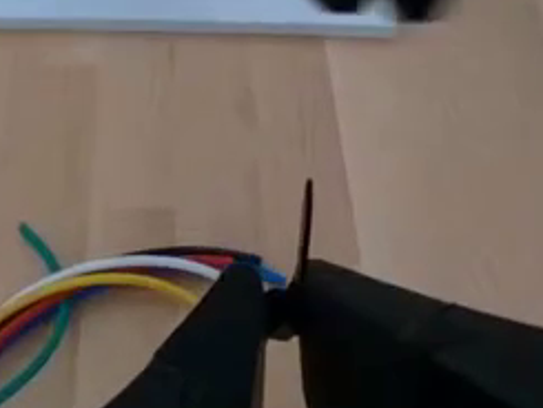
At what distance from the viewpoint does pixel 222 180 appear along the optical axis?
365 mm

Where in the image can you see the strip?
(306, 218)

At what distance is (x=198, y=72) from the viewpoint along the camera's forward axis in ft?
1.325

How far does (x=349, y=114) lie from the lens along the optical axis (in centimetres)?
38.8

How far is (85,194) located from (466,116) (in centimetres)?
20.4

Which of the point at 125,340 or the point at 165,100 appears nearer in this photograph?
the point at 125,340

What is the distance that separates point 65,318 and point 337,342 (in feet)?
0.856

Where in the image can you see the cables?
(45, 320)

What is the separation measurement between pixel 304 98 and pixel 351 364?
32.3 cm

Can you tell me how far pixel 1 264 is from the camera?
339 mm

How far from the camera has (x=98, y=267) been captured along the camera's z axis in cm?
32.2

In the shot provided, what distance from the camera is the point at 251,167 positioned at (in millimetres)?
370

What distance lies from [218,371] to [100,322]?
266 millimetres

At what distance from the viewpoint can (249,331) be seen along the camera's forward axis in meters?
0.081

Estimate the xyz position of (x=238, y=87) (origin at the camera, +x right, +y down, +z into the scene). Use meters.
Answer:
(-0.019, -0.065, 0.398)

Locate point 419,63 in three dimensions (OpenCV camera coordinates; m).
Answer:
(0.083, -0.080, 0.408)

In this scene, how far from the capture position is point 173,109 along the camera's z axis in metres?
0.390

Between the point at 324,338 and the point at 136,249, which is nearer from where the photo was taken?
the point at 324,338

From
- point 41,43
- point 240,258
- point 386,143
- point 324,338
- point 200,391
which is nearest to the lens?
point 200,391
